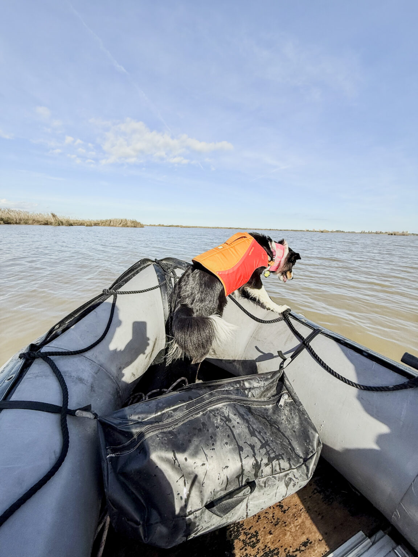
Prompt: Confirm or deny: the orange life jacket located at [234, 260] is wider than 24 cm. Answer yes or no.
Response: yes

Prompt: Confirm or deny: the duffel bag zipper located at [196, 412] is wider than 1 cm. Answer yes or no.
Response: yes

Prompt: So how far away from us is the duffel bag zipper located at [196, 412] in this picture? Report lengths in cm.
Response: about 75.6 cm

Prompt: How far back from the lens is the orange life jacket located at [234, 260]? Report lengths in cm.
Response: about 141.0 cm

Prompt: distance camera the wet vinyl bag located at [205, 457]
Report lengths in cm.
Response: about 69.9 cm

